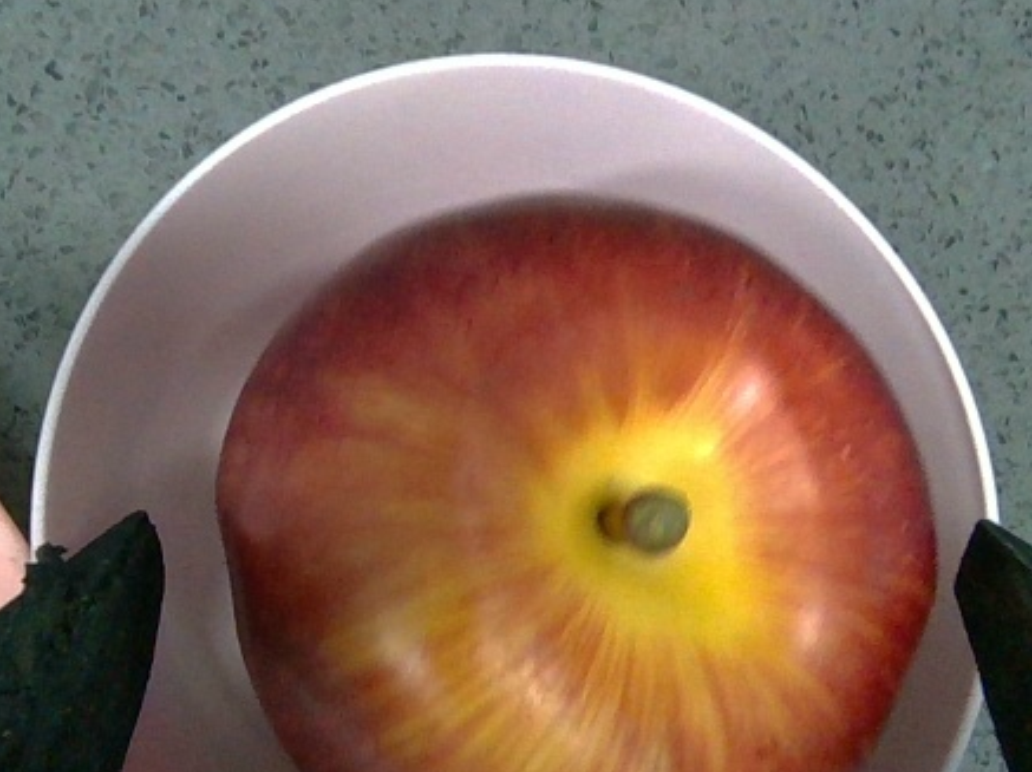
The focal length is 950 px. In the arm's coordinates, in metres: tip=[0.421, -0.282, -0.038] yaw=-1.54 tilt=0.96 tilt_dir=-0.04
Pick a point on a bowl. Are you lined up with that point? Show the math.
Bowl: at (386, 149)
Where the gripper would land if lowered vertically: (561, 553)
Error right in the picture ≈ -0.021 m
Error up in the picture ≈ 0.059 m
Picture right, in the arm's axes = (cos(yaw), sin(yaw)) = (cos(-1.54), sin(-1.54)) = (0.031, -1.000)
Picture up, in the arm's axes = (-sin(yaw), cos(yaw)) = (1.000, 0.031)
Move = error right × picture right + error up × picture up = -0.021 × (0.031, -1.000) + 0.059 × (1.000, 0.031) = (0.058, 0.023) m
Goal = tip + move = (0.421, -0.282) + (0.058, 0.023) = (0.479, -0.259) m
Length of the move = √(0.058² + 0.023²) = 0.062 m
Lined up (within 0.02 m)? 0.062 ≥ 0.02, so no
